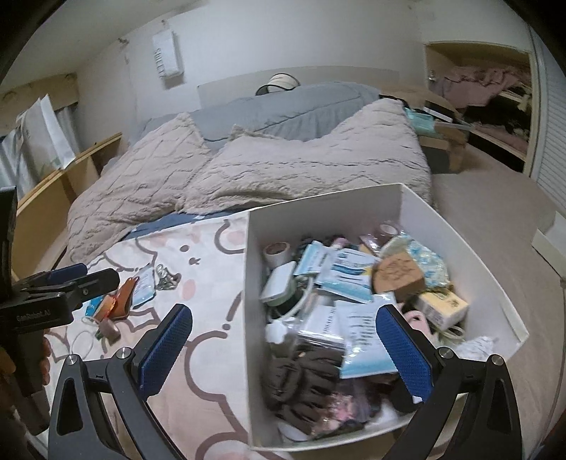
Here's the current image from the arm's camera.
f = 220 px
Operator: For this image, determine the depth of the spot at pixel [366, 117]. Give it in cm. No need to be exact. Answer in a sentence.
Robot: It's 51 centimetres away.
Operator: How distant is the spot at pixel [328, 341] from the spot at pixel [186, 409] in cm? No need to be exact. Tell me briefly.
Robot: 21 centimetres
Operator: Next: depth of the spot at pixel [414, 84] minus depth of the spot at pixel [235, 225]. Give it in cm. No need to be exact. Tell me briefly.
Robot: Approximately 44 centimetres.
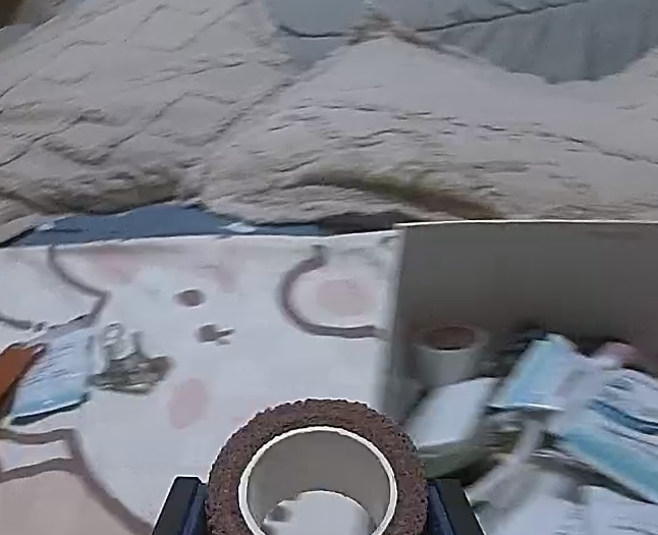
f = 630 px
Operator: For this image, determine the depth of the spot at pixel [203, 306]. Give it in cm. No need to be exact. Answer in a sentence.
Robot: It's 50 centimetres away.
Operator: How distant is the spot at pixel [442, 465] from the spot at pixel [4, 117] in cm? No need to be exact. Tell me briefly.
Robot: 69 centimetres
Operator: Next: depth of the spot at pixel [168, 466] minus depth of the spot at pixel [442, 465]. Give it in cm. No need to be exact. Tell me briefly.
Robot: Approximately 7 centimetres.
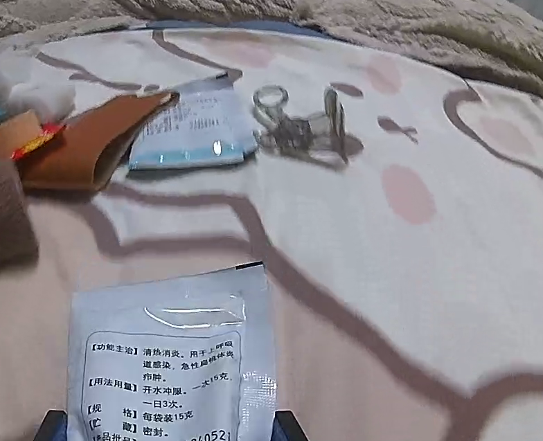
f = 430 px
Operator: For this image, determine the depth of the spot at pixel [255, 327]. Give it in cm. No need to be exact. Answer in a sentence.
Robot: It's 12 centimetres away.
Operator: How distant is the spot at pixel [316, 251] from the spot at pixel [157, 389] in cm? No need to be exact. Tell me briefly.
Robot: 9 centimetres
Operator: Next: depth of the spot at pixel [201, 148] minus depth of the spot at pixel [11, 421]. Give it in cm. No need to be exact. Tell me briefly.
Robot: Approximately 12 centimetres.
